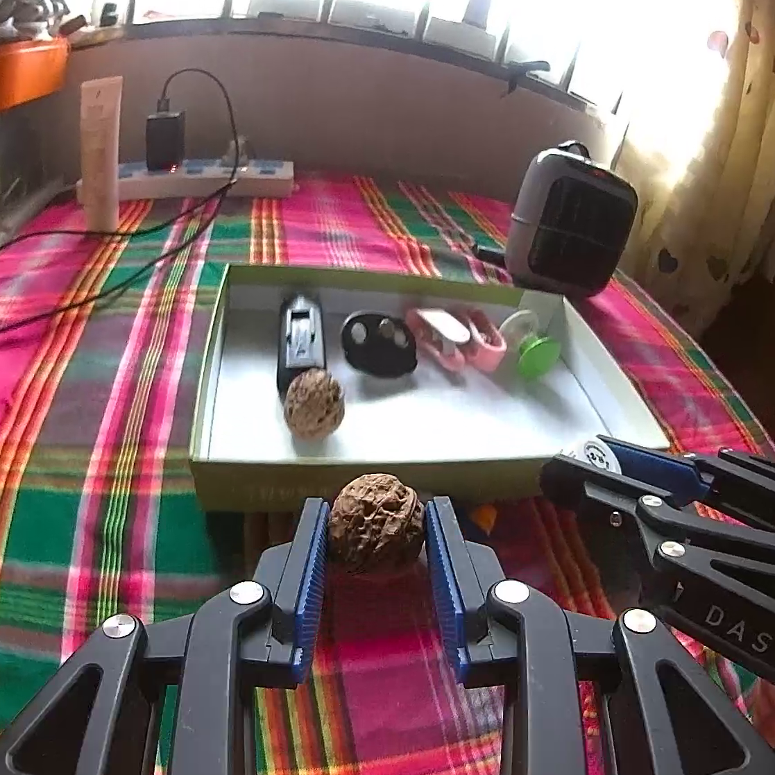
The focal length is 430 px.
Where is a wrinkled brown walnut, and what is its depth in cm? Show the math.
Location: (375, 524)
Edges: (375, 473), (375, 572)
Size in the image = 572 - 473 = 99 px
True size ≈ 2.7 cm
Depth = focal length × true size / size in the image = 430 × 2.7 / 99 = 11.7 cm
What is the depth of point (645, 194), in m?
0.630
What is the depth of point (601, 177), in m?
0.302
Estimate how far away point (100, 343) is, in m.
0.218
